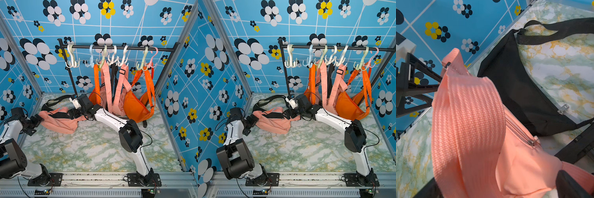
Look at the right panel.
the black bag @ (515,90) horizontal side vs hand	right
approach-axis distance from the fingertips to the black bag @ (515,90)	246mm
